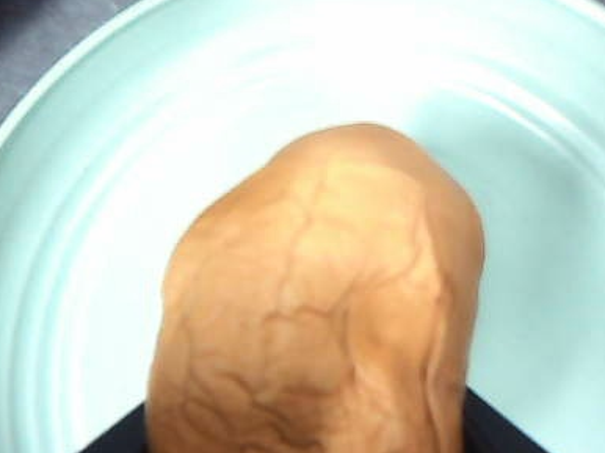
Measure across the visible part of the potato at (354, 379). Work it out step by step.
True span ≈ 4.3 cm
Edge pixels: (154, 362), (463, 389)
Apparent span = √((463 − 154)² + (389 − 362)²) = 310 px
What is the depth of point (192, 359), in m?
0.095
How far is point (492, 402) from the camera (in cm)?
16.3
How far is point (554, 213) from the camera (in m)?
0.166
